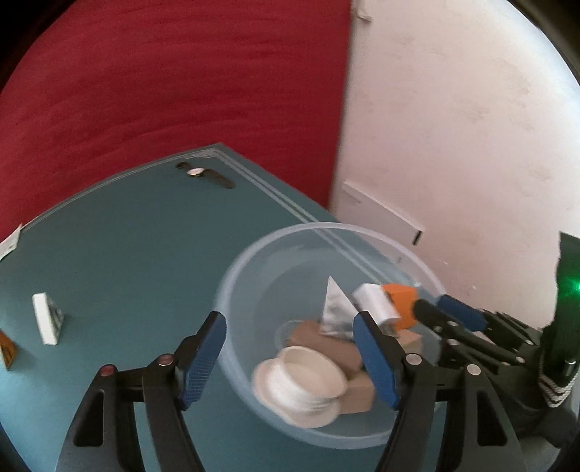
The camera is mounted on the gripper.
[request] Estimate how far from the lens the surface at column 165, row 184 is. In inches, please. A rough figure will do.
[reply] The depth is 14 in.
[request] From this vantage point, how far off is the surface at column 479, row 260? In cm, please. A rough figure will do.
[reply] It's roughly 52 cm from the lens.
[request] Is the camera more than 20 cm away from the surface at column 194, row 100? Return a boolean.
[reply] true
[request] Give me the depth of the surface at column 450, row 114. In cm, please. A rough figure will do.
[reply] That's 43 cm.
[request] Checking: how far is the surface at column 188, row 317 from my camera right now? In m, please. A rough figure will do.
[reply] 0.19 m, roughly.
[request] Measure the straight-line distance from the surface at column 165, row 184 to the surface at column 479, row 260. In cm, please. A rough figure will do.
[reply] Estimated: 87 cm.
